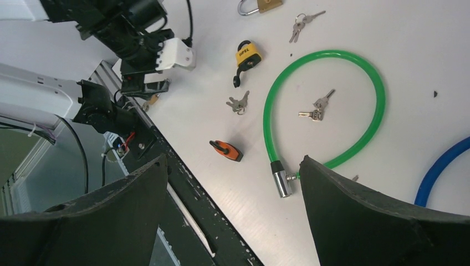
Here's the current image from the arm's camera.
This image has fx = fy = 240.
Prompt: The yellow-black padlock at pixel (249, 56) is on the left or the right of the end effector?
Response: The answer is right.

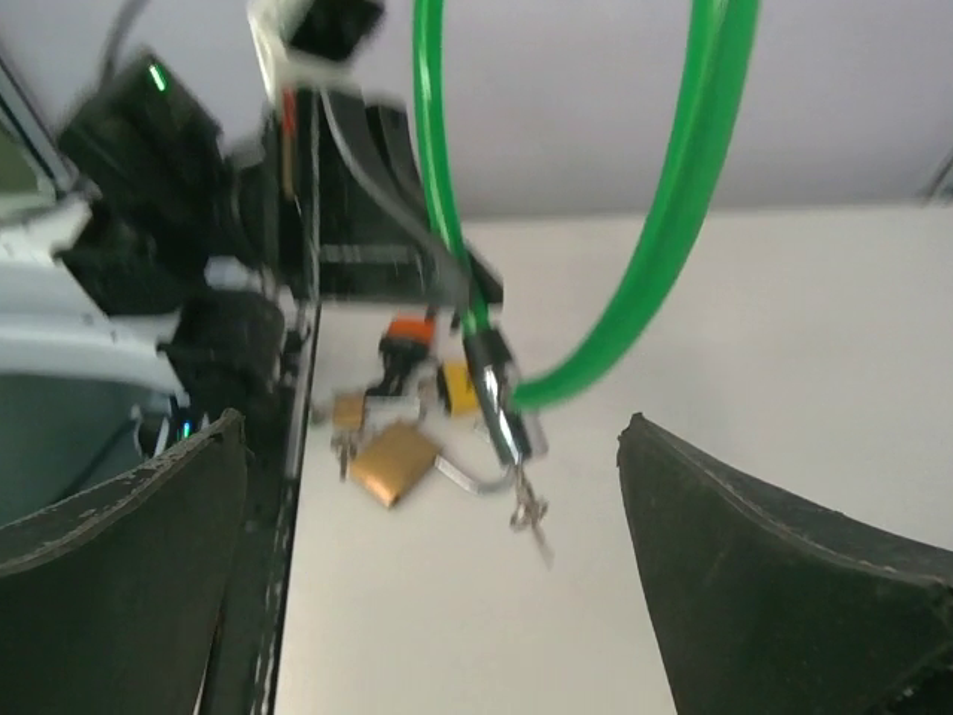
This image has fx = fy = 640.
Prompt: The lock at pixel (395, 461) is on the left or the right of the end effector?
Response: The answer is left.

